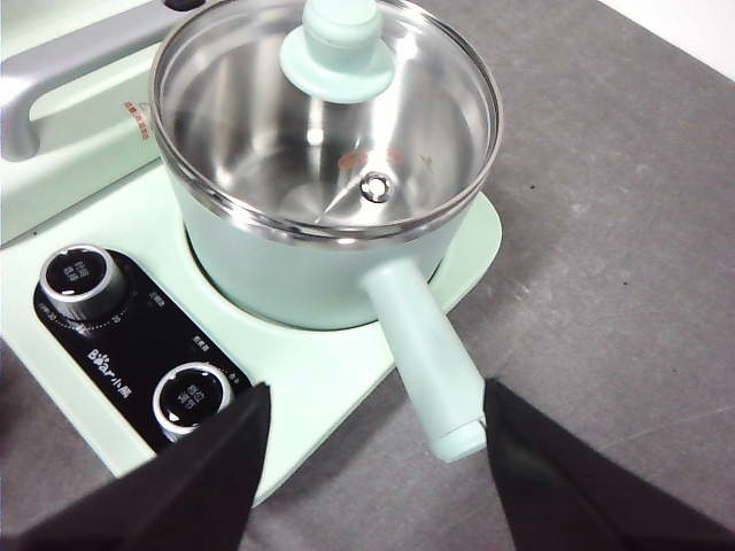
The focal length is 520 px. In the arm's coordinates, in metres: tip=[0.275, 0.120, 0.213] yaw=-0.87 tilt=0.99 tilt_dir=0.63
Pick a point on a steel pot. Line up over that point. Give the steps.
Steel pot: pixel (323, 207)
Going straight down, the gripper lands at: (332, 534)
Offset right in the image ≈ -0.019 m
Offset up in the image ≈ 0.146 m
Image right, in the arm's axes = (cos(yaw), sin(yaw)) = (cos(-0.87), sin(-0.87)) = (0.645, -0.764)
Image up, in the arm's axes = (-sin(yaw), cos(yaw)) = (0.764, 0.645)
Move = offset right * image right + offset up * image up = -0.019 * (0.645, -0.764) + 0.146 * (0.764, 0.645) = (0.099, 0.109) m
New position = tip + move = (0.275, 0.120) + (0.099, 0.109) = (0.374, 0.229) m
Distance to move = sqrt(0.099^2 + 0.109^2) = 0.147 m
Lined up already (within 0.02 m)? 0.147 >= 0.02, so no
